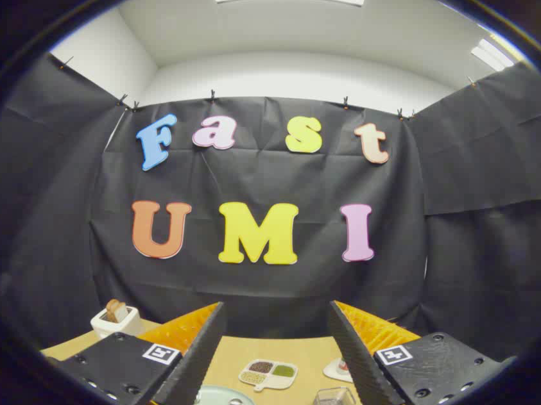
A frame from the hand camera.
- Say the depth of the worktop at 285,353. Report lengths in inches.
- Close to 21.4 inches.
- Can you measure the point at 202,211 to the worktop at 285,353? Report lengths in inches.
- My estimate is 30.0 inches.
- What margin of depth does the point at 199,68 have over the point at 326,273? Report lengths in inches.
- The point at 199,68 is 14.5 inches farther back.
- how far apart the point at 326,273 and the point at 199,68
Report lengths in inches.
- Straight line: 71.5 inches.
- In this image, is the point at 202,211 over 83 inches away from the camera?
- no
